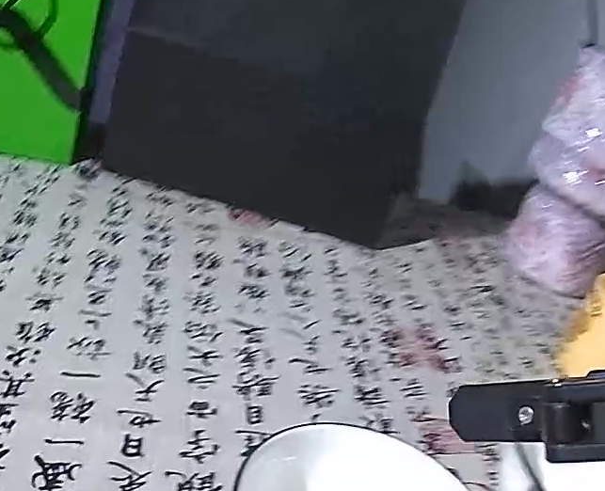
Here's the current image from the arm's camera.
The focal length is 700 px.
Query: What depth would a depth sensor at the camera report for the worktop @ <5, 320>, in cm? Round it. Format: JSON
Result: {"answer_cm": 39}
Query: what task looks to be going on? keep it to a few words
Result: unclear, no obvious task
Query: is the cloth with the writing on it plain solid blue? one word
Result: No
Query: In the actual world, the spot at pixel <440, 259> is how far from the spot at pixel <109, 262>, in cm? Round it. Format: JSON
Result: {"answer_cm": 33}
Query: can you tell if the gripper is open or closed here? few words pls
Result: can't tell from this view
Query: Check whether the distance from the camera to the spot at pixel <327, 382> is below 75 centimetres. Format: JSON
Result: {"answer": true}
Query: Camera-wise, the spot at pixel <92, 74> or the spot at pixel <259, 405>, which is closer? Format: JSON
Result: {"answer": "spot at pixel <259, 405>"}
